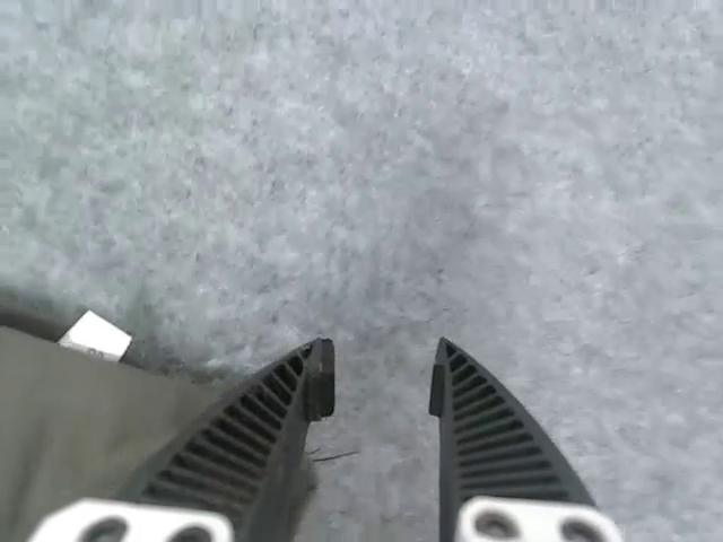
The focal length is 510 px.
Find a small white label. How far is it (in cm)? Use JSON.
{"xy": [94, 335], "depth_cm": 16.4}
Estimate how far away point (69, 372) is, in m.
0.148
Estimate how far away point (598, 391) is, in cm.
22.1
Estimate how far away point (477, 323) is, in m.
0.207
